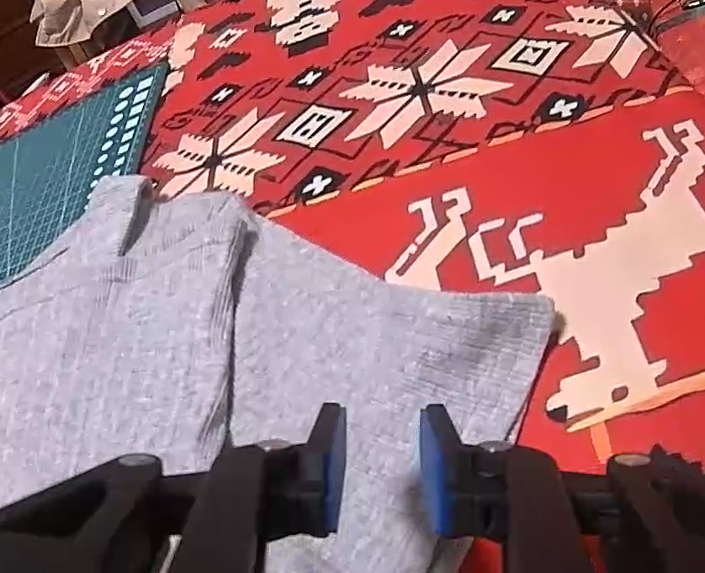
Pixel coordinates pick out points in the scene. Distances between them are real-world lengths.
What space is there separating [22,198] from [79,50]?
0.83 m

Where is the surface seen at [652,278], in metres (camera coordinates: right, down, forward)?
(0.109, -0.002, 0.209)

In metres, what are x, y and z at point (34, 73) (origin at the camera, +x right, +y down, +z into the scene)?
(-1.030, -0.671, 1.740)

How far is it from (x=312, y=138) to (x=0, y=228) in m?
0.25

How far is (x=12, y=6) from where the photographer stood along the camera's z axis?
156.7 cm

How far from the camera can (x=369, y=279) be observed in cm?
24.7

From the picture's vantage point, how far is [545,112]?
0.28m

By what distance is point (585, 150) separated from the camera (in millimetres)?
257

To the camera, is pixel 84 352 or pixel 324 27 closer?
pixel 84 352

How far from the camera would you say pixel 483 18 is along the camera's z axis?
13.81 inches

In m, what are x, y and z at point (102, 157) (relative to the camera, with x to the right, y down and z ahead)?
(-0.174, -0.088, 0.403)

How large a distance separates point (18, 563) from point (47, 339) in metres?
0.26

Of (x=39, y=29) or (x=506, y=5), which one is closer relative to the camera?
(x=506, y=5)

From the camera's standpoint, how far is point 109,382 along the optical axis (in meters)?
0.26

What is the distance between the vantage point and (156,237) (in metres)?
0.30

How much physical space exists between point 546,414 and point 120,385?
17.4cm

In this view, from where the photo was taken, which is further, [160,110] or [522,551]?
[160,110]

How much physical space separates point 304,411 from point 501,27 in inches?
9.89

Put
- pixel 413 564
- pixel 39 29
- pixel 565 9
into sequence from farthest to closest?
1. pixel 39 29
2. pixel 565 9
3. pixel 413 564

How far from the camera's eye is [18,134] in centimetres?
51.4

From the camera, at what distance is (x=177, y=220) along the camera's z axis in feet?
1.00

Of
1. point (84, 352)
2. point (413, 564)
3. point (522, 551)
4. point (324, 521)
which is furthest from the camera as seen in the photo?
point (84, 352)

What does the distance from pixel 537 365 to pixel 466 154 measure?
120mm
